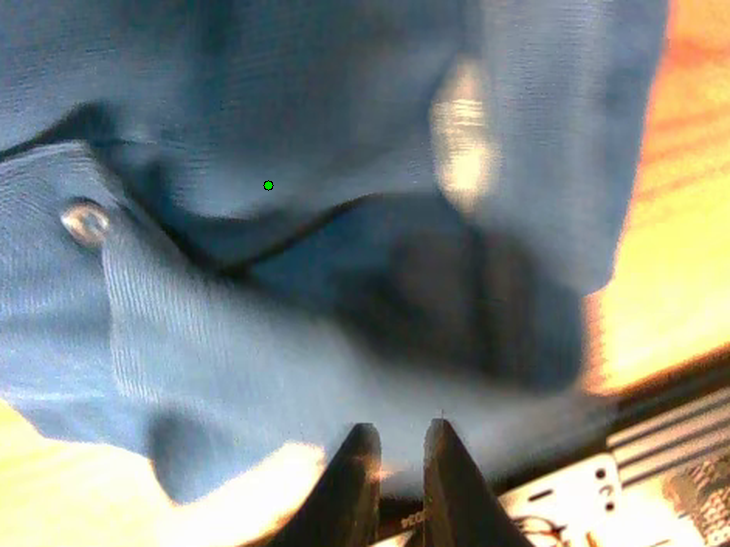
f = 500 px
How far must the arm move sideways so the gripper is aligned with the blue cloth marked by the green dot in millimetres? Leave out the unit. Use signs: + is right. -49
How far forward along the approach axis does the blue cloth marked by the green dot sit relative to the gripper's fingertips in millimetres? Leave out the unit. 107
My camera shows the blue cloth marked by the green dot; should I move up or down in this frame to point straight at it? up
